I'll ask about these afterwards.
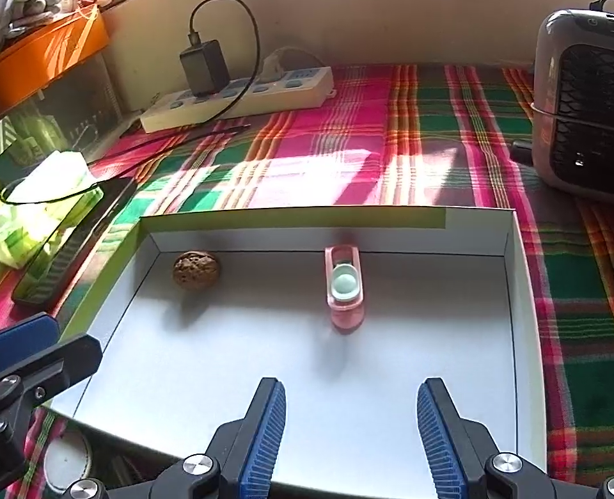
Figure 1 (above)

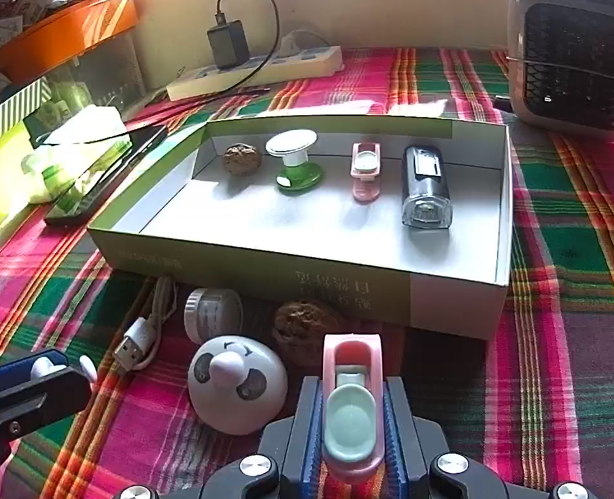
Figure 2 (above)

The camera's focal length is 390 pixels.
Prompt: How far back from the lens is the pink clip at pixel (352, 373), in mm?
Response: The distance between the lens and the pink clip at pixel (352, 373) is 115 millimetres.

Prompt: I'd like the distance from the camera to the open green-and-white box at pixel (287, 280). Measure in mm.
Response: In this image, the depth of the open green-and-white box at pixel (287, 280) is roughly 176 millimetres.

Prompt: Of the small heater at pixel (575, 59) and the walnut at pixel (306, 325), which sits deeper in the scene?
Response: Ranking the small heater at pixel (575, 59) and the walnut at pixel (306, 325) by depth, the farther comes out as the small heater.

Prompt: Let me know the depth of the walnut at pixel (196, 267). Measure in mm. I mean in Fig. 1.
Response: The walnut at pixel (196, 267) lies at roughly 227 millimetres from the camera.

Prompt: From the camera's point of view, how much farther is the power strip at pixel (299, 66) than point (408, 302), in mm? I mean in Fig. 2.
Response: The power strip at pixel (299, 66) is farther from the camera than point (408, 302) by 314 millimetres.

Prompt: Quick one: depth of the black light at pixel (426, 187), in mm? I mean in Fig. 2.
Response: From the lens, the black light at pixel (426, 187) is about 207 millimetres away.

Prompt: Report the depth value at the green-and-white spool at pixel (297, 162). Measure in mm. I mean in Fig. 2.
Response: As far as I can tell, the green-and-white spool at pixel (297, 162) is 259 millimetres from the camera.

